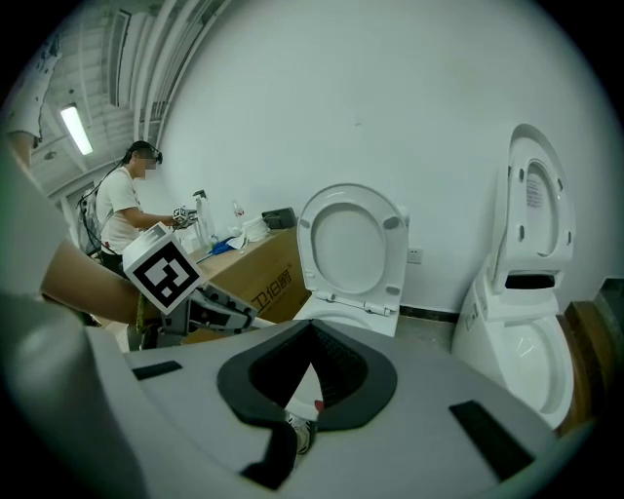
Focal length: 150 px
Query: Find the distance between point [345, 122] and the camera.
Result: 50.3 cm
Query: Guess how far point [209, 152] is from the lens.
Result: 103.4 cm
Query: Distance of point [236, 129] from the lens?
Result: 77.6 cm
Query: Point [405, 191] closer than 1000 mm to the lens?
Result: Yes
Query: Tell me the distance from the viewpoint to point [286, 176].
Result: 77.7 cm
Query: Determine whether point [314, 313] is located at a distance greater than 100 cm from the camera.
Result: No
